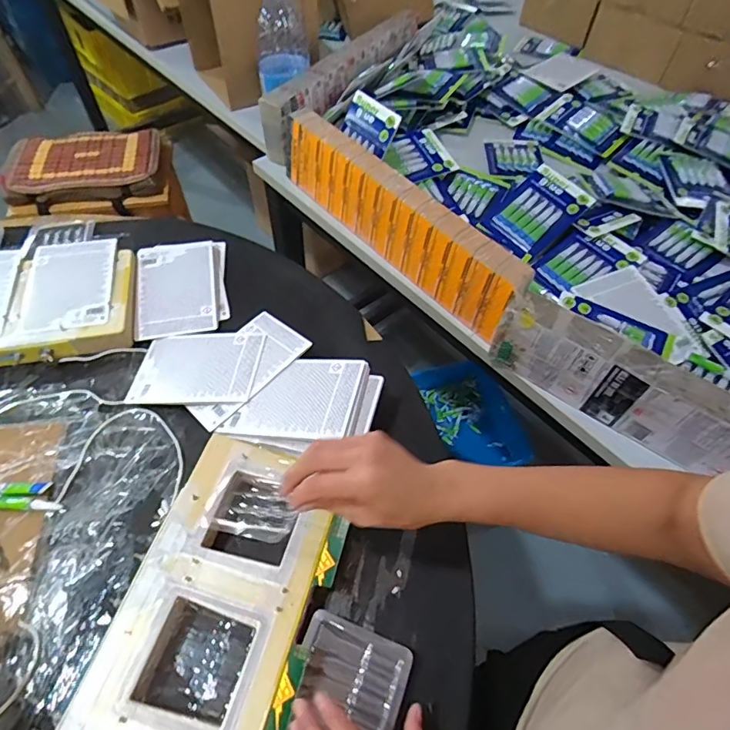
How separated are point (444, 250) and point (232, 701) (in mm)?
575

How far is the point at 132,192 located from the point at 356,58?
60.3 centimetres

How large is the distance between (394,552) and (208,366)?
1.094 feet

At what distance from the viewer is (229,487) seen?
1.750 ft

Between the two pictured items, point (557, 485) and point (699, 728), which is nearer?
point (699, 728)

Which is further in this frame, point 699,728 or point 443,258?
point 443,258

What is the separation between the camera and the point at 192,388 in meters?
0.622

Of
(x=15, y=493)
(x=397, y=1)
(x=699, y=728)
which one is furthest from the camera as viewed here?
(x=397, y=1)

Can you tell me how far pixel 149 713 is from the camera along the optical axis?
417 millimetres

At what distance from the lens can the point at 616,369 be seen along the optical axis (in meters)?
0.564

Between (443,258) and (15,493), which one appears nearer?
(15,493)

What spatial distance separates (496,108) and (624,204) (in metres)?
0.404

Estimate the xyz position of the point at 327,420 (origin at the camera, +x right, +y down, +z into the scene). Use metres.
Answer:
(-0.043, 0.064, 0.549)

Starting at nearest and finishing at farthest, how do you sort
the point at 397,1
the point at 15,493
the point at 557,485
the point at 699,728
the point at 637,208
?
the point at 699,728 < the point at 557,485 < the point at 15,493 < the point at 637,208 < the point at 397,1

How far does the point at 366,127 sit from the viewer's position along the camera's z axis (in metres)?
0.826

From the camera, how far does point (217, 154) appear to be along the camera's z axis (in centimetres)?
220.9

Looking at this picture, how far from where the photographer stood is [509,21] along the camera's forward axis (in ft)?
4.250

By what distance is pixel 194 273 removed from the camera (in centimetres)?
73.4

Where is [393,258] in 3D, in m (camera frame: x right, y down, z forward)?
(0.046, -0.173, 0.780)

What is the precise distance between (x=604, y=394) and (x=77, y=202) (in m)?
1.244

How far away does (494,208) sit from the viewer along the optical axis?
85.2cm

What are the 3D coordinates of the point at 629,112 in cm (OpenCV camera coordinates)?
(54.8, -52.5, 99.8)

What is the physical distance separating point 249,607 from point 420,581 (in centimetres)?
17.9
